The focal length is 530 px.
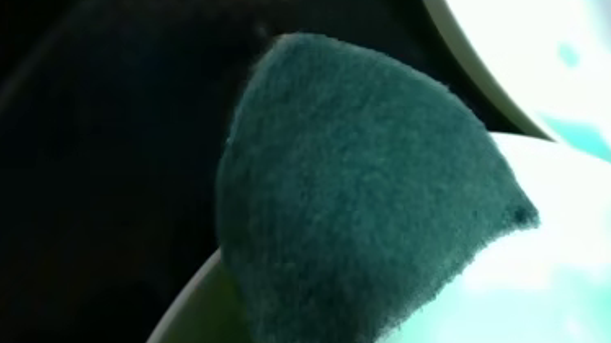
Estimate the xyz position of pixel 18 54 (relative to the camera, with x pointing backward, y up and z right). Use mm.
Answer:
(-116, 25, -63)

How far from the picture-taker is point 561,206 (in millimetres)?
130

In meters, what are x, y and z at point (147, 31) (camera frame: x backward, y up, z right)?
(-0.126, 0.033, -0.037)

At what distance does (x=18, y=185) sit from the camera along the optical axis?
108 millimetres

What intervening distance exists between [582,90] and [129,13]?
0.128m

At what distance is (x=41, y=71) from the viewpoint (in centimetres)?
11.6

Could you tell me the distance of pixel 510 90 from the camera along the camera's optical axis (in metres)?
0.140

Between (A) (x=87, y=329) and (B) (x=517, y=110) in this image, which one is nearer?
(A) (x=87, y=329)

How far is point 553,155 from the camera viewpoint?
124 mm

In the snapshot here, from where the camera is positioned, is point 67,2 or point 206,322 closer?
point 206,322

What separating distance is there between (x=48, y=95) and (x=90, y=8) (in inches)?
0.94

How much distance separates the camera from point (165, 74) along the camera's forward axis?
12.5 centimetres

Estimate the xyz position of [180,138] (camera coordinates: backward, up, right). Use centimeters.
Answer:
(-12.1, 0.8, -2.8)

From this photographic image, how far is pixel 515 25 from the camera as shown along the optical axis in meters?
0.155

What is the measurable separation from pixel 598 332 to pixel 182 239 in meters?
0.104

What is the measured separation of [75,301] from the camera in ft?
0.342

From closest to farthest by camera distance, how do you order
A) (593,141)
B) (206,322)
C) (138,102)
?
(206,322) → (138,102) → (593,141)

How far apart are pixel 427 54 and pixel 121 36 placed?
81 mm

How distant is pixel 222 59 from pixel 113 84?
0.087ft

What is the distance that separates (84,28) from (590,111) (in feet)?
0.458

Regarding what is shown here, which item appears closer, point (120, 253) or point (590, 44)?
point (120, 253)

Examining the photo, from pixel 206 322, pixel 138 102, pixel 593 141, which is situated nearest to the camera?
pixel 206 322

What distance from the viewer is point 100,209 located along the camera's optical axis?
0.111 m
